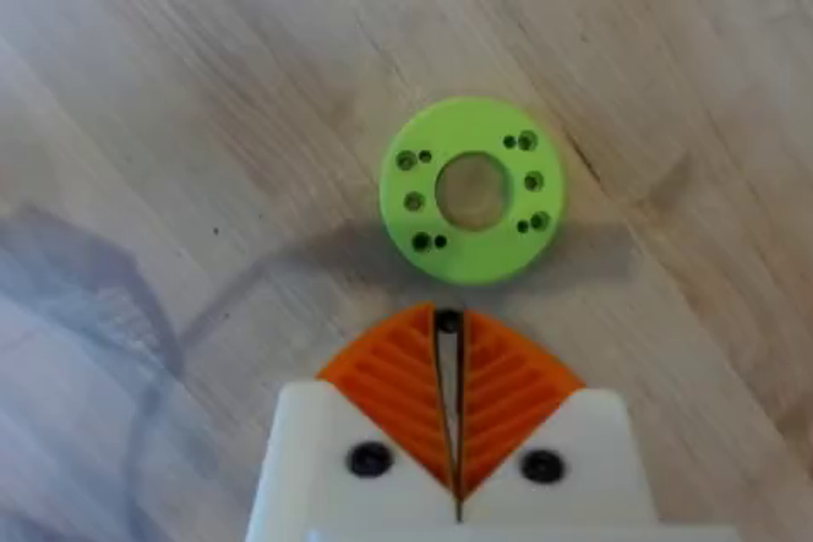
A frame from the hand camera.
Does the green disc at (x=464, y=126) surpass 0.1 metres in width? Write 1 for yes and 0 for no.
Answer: 0
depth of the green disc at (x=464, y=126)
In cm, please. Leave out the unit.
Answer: 28.7
